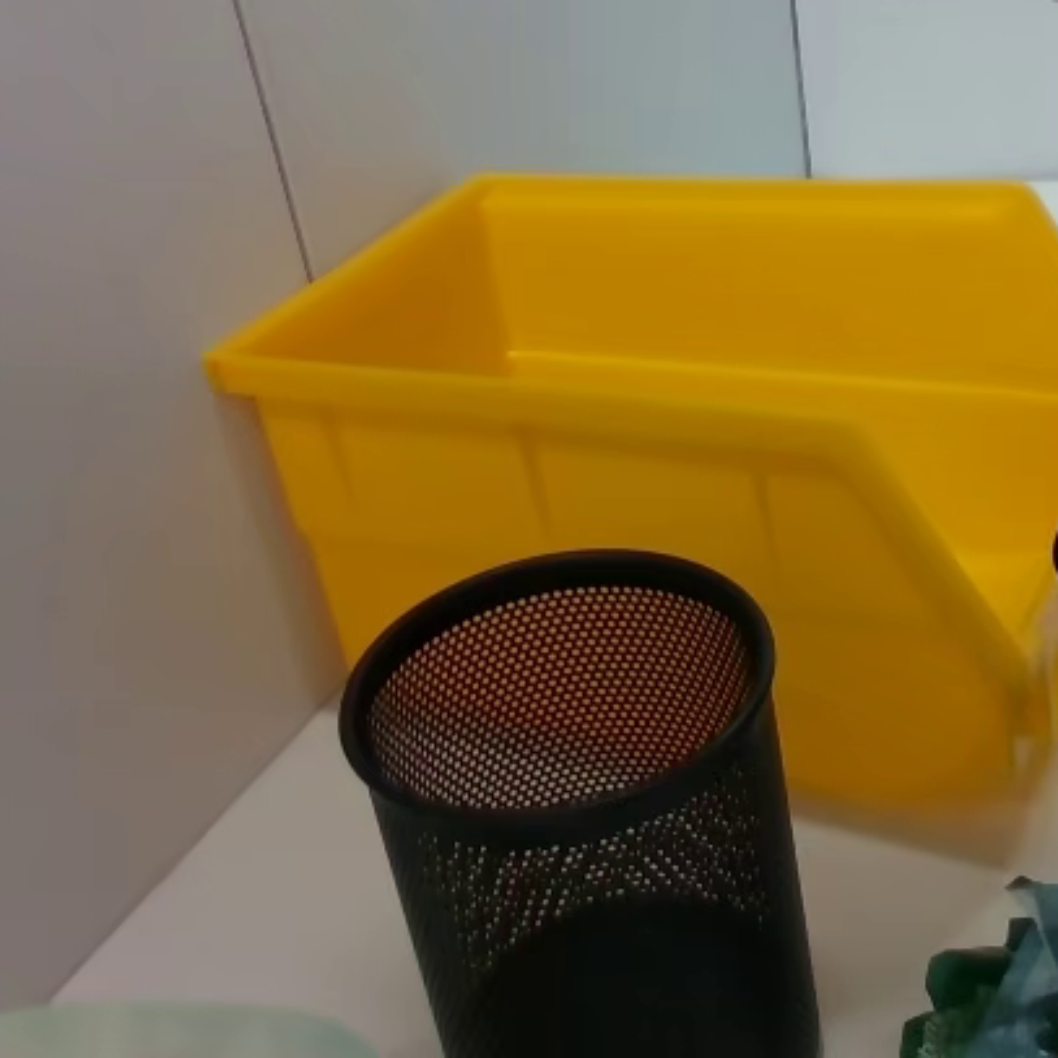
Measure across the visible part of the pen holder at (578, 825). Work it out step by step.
Physical size ≈ 7.4 cm
Edges: (383, 841), (786, 793)
Size in pixels = √((786 − 383)² + (841 − 793)²) = 406 px
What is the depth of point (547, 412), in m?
0.372
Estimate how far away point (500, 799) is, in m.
0.342
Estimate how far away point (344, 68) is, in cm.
45.9
